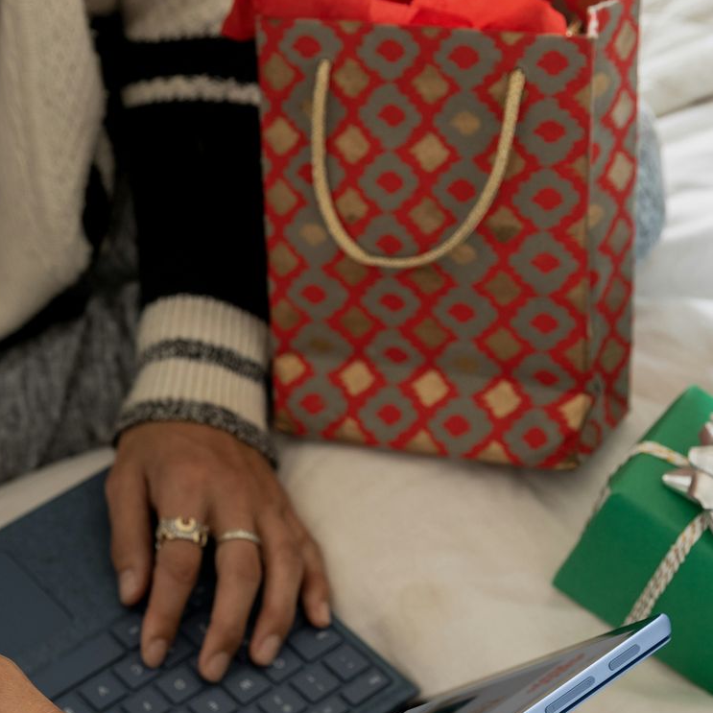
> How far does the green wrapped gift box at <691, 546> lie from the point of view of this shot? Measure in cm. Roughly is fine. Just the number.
83
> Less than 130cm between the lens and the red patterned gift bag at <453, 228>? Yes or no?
yes
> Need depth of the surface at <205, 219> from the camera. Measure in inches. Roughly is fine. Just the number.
40
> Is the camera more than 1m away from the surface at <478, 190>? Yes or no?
no
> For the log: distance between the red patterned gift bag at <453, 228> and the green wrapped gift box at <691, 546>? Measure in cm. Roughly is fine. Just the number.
17
